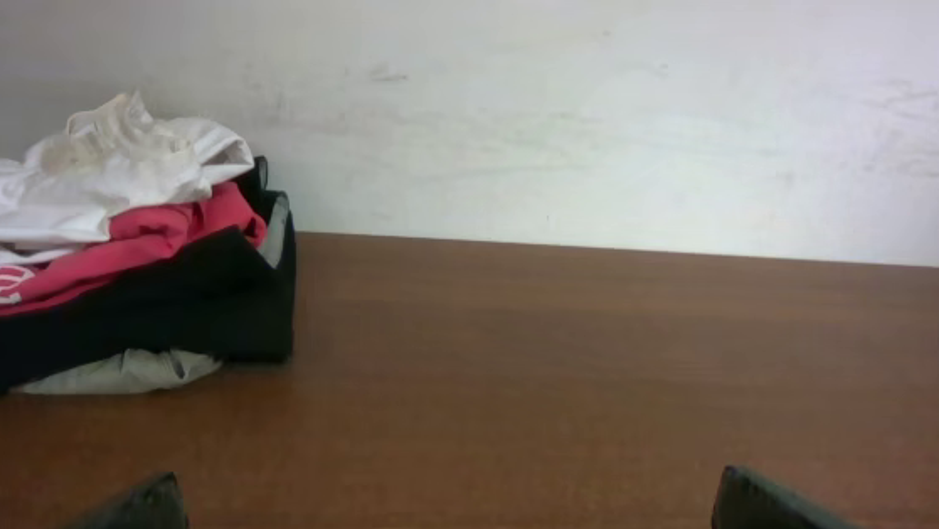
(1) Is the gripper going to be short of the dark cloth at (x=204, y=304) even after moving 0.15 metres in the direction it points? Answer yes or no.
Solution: Yes
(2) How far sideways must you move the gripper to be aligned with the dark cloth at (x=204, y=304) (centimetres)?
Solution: 17.9 centimetres to the left
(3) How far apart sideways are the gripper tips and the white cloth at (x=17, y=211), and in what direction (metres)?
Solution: 0.315 metres to the left
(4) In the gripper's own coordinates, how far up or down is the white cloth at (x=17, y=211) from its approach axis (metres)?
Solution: 0.039 metres down
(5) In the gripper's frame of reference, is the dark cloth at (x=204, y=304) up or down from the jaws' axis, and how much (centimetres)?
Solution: 9.9 centimetres down
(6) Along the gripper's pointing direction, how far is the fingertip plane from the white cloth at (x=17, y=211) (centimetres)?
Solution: 30.7 centimetres
